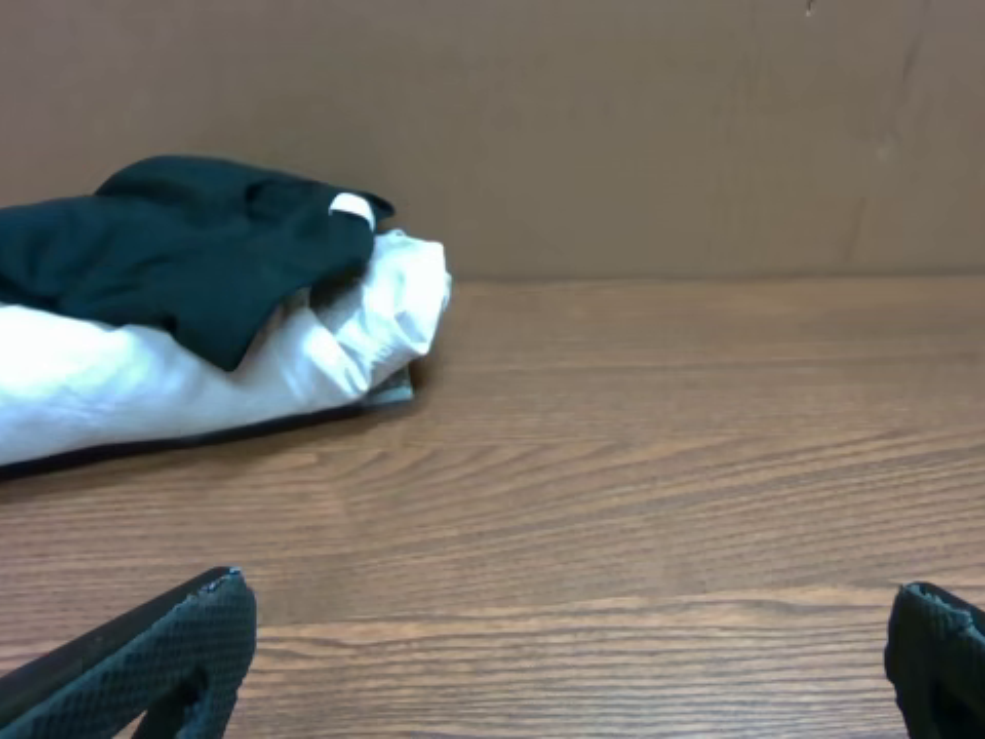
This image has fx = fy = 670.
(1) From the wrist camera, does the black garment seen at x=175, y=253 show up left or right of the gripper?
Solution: Left, I think.
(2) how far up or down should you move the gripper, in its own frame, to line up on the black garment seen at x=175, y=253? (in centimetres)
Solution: The gripper should go 3.3 centimetres down.
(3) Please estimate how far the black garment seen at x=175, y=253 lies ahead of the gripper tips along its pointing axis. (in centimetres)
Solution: It's 29.5 centimetres.
